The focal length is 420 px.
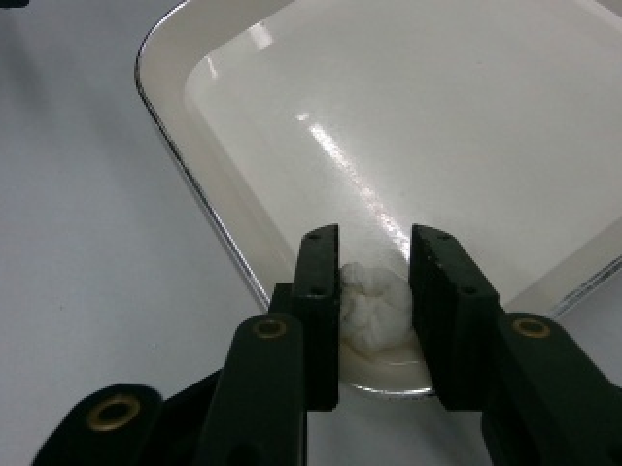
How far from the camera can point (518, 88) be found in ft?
0.421

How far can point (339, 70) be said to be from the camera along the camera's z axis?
146 mm

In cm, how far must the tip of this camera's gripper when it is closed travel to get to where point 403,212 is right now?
1.8

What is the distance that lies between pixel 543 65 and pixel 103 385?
0.537 ft

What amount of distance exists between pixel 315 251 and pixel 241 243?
0.130 feet

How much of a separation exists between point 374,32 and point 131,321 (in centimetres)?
12.6

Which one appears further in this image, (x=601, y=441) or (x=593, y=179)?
(x=593, y=179)

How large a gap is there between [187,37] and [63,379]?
118mm

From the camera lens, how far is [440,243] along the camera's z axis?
83mm

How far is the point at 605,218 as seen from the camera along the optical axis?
0.350 ft

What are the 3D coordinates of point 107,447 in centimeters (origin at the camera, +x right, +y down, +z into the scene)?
(-2.4, 2.5, 5.1)

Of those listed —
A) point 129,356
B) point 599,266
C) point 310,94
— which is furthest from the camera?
point 310,94

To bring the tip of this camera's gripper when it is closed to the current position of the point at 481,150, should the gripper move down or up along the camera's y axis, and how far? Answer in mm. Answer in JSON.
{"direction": "up", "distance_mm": 31}

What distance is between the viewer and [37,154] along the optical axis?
0.162 m

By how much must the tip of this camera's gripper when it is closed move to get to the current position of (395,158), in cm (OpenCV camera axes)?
(0.9, -2.9, 1.6)

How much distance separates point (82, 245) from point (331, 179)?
84mm

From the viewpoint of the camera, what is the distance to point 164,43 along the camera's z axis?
0.149 meters

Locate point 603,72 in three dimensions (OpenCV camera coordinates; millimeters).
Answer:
(91, -50, 124)

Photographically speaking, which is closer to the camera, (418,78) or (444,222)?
(444,222)

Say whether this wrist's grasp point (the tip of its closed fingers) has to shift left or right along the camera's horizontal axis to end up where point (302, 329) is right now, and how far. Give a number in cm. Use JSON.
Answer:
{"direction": "left", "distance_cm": 1.8}

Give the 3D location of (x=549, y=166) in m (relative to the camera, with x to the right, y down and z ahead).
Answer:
(0.068, -0.019, 0.116)

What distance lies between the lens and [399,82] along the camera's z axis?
138 millimetres

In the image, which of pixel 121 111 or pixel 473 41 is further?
pixel 121 111

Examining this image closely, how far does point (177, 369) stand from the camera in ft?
0.388

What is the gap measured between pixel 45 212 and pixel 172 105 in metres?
0.057

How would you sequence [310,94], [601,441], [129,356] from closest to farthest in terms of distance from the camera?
[601,441] < [129,356] < [310,94]

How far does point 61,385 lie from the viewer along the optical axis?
0.124 metres
